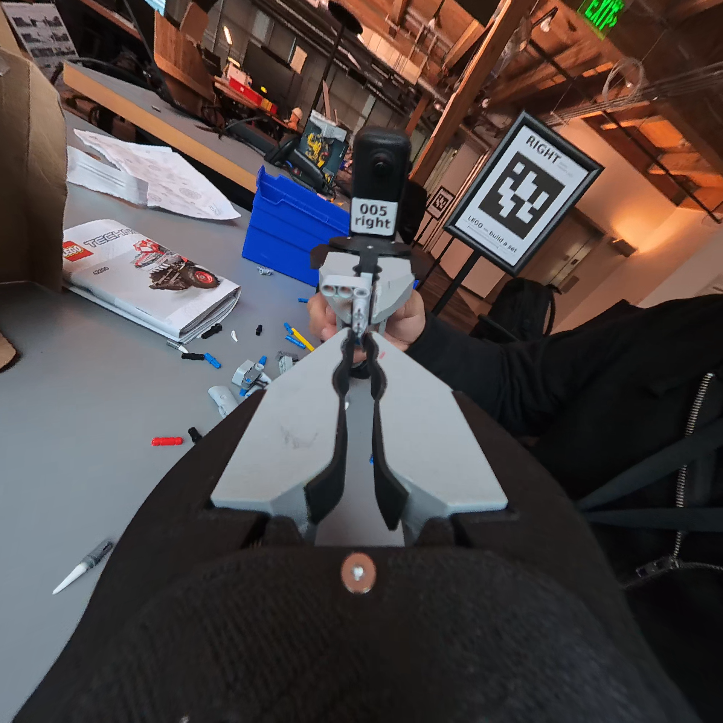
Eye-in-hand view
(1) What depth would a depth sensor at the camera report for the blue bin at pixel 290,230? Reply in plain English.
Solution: I'd say 43.2 cm.
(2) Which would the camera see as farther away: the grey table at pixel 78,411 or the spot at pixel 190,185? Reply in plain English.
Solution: the spot at pixel 190,185
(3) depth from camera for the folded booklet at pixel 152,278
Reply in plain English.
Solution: About 26.6 cm from the camera.
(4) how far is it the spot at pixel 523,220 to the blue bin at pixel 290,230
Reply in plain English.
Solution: About 66.7 cm, straight-line.
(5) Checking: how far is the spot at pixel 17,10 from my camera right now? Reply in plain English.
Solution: It's 192.2 cm away.
